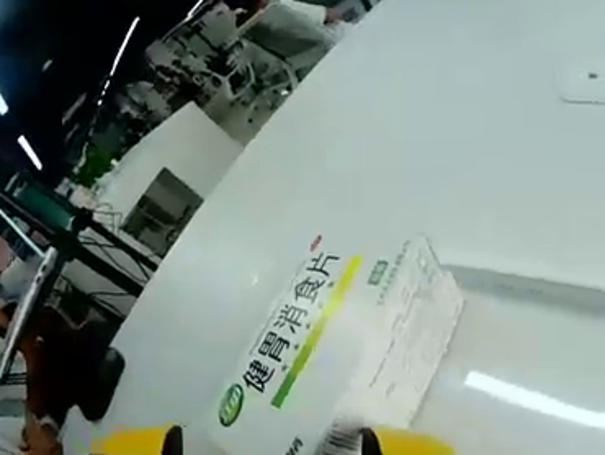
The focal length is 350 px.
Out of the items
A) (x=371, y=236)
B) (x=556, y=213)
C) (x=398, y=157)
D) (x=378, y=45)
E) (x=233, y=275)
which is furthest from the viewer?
(x=378, y=45)

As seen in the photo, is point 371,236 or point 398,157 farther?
point 398,157

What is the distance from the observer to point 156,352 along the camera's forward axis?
338 millimetres

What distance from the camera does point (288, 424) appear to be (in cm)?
11.3

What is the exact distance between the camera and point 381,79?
41.6 centimetres

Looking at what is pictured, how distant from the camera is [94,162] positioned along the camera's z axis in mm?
2256

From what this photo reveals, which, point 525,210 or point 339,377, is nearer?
point 339,377

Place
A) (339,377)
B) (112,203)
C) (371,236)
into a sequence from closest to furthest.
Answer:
1. (339,377)
2. (371,236)
3. (112,203)

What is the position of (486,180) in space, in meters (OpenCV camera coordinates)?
(0.124, -0.035, 0.211)

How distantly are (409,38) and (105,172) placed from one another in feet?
7.991

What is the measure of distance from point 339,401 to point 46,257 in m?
0.598

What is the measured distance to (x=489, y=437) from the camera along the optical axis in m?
0.115

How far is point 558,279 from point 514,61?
244 mm

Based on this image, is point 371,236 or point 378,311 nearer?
point 378,311

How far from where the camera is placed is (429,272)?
5.69 inches

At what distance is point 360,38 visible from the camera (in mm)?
607

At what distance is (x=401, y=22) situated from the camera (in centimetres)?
53.5

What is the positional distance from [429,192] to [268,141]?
0.331 metres

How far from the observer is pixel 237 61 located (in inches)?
128.74

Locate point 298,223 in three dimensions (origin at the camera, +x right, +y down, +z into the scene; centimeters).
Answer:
(-0.4, -0.4, 32.0)

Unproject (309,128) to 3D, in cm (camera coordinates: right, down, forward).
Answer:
(1.1, -13.2, 45.1)

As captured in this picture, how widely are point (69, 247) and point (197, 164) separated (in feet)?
4.126

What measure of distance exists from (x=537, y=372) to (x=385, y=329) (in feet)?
0.262
